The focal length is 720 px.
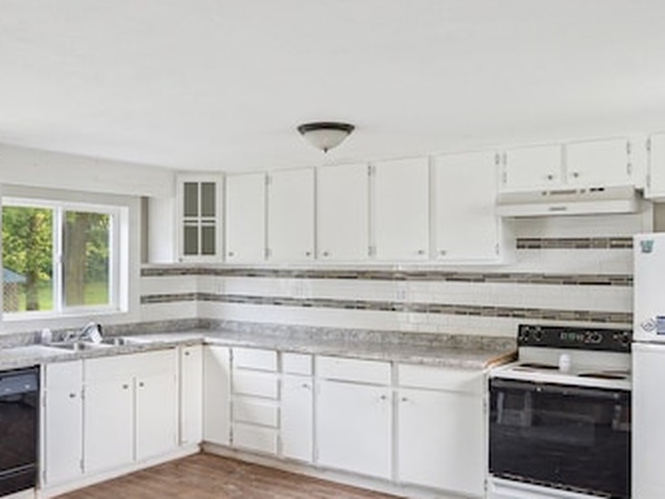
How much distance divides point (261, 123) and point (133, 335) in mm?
2666

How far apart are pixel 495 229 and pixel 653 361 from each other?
1.30 meters

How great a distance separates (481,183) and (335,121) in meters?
1.42

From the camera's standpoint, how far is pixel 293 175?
567cm

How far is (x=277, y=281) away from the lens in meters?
6.14

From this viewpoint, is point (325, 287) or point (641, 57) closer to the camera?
point (641, 57)

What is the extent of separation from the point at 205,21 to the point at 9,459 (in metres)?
3.22

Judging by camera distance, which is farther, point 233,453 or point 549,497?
point 233,453

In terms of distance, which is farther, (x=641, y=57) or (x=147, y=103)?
(x=147, y=103)

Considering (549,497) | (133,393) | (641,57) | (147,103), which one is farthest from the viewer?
(133,393)

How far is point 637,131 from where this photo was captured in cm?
431

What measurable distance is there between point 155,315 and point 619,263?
3.58 meters

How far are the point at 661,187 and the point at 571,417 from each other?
1378mm

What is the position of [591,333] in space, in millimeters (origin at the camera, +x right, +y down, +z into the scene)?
(1532, 507, 4554)

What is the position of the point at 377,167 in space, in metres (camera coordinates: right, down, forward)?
(0.31, -0.59, 5.30)

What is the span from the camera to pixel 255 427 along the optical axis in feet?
17.7

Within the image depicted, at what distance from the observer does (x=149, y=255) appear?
5.98m

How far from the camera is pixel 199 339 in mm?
5629

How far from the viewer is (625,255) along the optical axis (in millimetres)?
4742

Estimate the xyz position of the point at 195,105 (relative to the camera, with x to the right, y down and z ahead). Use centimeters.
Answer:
(-67, -70, 343)

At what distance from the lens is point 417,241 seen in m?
5.13

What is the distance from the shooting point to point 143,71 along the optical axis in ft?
9.17

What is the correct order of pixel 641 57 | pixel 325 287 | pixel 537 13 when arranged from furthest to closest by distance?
pixel 325 287 > pixel 641 57 > pixel 537 13
